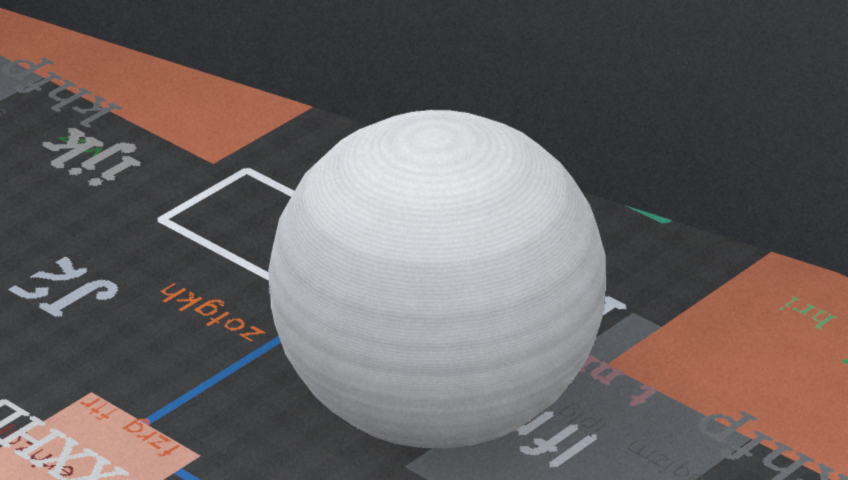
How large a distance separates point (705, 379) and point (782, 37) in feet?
0.24

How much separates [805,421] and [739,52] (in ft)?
0.27

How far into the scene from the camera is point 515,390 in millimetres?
658

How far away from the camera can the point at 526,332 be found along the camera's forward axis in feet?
2.14

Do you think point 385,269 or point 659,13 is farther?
point 659,13

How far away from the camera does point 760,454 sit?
0.69m

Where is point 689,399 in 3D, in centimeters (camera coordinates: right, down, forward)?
(5.4, 3.3, 70.1)

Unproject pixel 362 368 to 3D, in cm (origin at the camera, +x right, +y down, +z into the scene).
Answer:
(-1.2, 2.4, 65.5)

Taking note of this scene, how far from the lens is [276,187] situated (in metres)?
0.77

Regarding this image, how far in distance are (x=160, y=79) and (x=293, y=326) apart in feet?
0.52

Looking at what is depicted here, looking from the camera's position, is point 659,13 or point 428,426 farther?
point 659,13

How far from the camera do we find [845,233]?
73.1 cm

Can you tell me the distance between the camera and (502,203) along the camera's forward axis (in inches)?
25.68

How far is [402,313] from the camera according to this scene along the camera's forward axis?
2.124ft

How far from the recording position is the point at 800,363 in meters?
0.71

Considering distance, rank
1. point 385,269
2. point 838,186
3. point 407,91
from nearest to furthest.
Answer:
point 385,269 < point 838,186 < point 407,91

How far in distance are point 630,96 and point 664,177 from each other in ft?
0.07

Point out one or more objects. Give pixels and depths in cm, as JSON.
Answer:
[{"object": "ball", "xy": [437, 279], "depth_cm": 64.6}]
